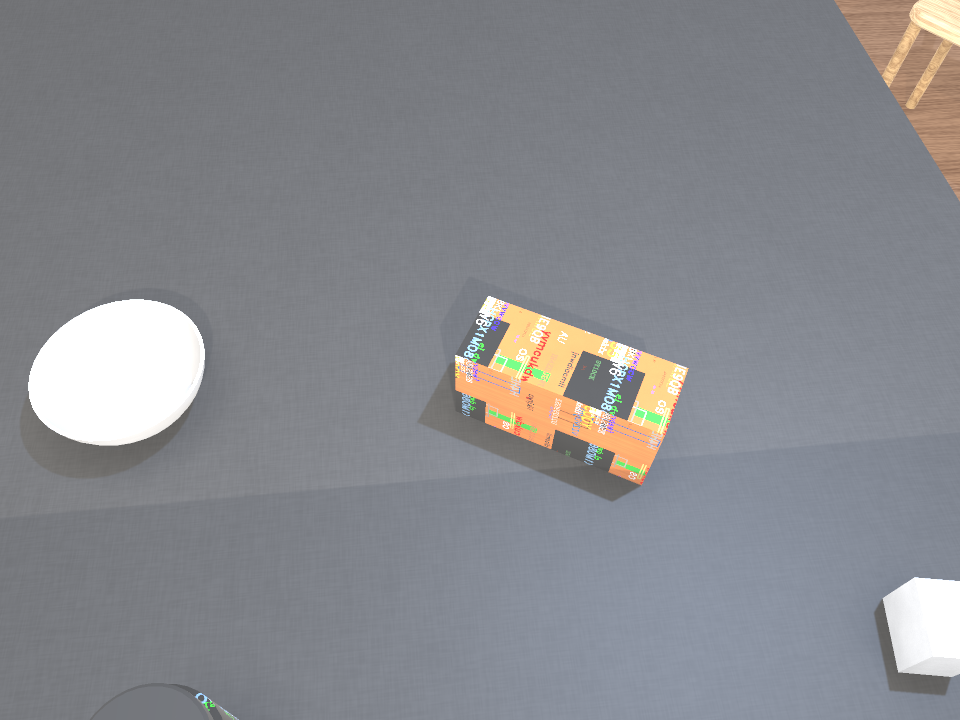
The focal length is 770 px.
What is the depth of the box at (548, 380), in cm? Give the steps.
Actual size ≈ 16.6 cm
Edges: (460, 345), (667, 427)
Size in pixels = √((667 − 460)² + (427 − 345)²) = 223 px
Distance = focal length × actual size ÷ size in pixels = 770 × 16.6 ÷ 223 = 57.3 cm
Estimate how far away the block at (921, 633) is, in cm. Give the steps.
Actual size ≈ 6.6 cm
Edges: (921, 578), (921, 673)
Size in pixels = 673 − 578 = 95 px
Distance = focal length × actual size ÷ size in pixels = 770 × 6.6 ÷ 95 = 53.5 cm
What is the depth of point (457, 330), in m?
0.710
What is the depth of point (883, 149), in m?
0.861
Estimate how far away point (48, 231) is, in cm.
76.6
